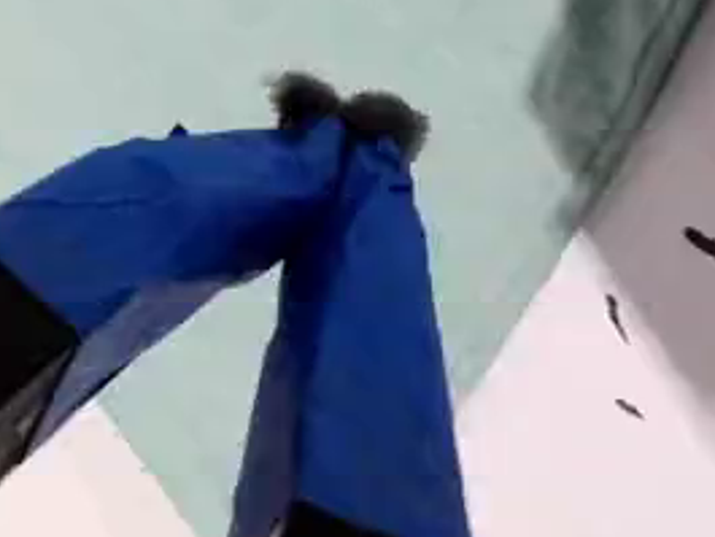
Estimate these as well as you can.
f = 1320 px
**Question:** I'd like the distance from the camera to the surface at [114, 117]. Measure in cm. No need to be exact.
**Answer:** Roughly 33 cm from the viewpoint.

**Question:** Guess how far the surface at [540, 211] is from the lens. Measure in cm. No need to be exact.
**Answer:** I'd estimate 25 cm.

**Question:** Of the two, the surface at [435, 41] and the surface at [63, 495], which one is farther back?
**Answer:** the surface at [63, 495]

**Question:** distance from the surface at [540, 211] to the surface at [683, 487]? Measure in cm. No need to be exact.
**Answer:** Roughly 6 cm.

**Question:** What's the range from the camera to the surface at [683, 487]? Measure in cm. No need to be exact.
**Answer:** Approximately 24 cm.

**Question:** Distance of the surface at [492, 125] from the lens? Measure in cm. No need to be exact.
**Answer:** Approximately 25 cm.

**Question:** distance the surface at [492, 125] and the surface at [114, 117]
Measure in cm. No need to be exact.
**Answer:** Estimated: 12 cm.

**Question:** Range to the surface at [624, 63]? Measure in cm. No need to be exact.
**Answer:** Around 23 cm.

